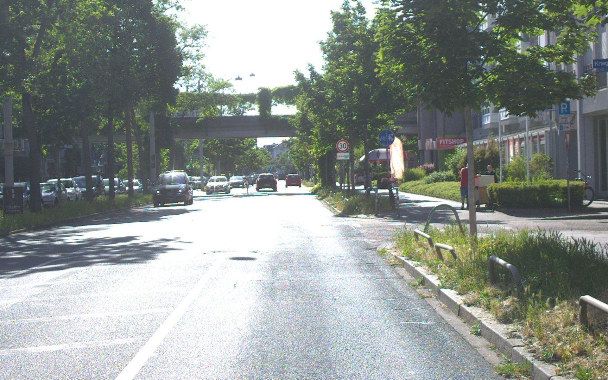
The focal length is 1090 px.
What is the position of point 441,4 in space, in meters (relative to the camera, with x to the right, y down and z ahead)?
(1.91, -2.47, 14.84)

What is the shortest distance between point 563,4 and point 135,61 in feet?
135

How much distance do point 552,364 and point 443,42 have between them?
8.25m

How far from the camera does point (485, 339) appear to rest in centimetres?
1015

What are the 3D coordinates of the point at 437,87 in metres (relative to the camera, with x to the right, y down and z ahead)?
(2.04, -1.48, 16.36)

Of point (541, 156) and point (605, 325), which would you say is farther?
point (541, 156)

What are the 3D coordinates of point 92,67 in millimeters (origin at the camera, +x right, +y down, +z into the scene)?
(-9579, -5373, 49562)

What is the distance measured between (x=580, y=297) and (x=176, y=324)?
4.00 m

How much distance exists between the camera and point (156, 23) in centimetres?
5600

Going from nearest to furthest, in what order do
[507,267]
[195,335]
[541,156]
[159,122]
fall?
[195,335], [507,267], [541,156], [159,122]

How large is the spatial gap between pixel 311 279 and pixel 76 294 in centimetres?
351

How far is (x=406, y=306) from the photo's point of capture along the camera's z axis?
12.4 metres

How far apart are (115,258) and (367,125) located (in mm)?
27332

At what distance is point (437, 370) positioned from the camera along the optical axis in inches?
341

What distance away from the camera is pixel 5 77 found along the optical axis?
103 ft

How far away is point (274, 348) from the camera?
9693mm

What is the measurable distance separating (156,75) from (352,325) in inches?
1795

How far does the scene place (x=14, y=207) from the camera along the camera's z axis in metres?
35.7

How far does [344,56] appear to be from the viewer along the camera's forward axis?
1587 inches

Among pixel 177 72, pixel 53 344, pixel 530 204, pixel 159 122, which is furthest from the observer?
pixel 159 122

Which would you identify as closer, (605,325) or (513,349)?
(605,325)

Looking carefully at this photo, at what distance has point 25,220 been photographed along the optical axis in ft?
110

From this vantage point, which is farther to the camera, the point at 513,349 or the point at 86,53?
the point at 86,53
